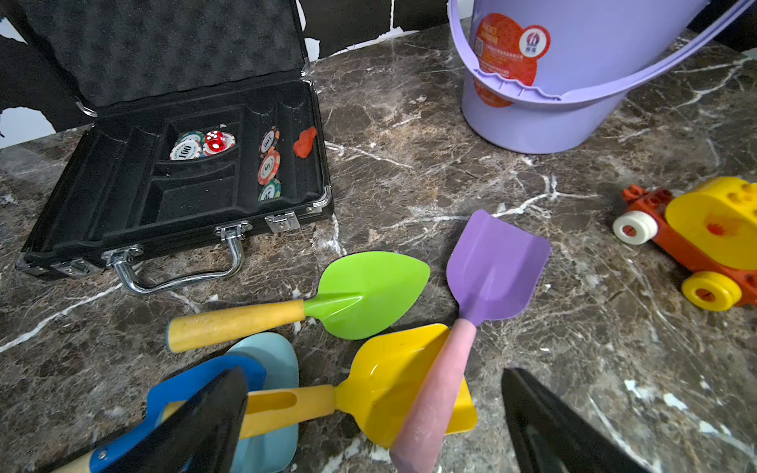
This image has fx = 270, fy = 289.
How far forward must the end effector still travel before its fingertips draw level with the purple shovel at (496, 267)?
Roughly 5.4 inches.

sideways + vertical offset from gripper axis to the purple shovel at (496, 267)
Right: 4.4 inches, down: 1.9 inches.

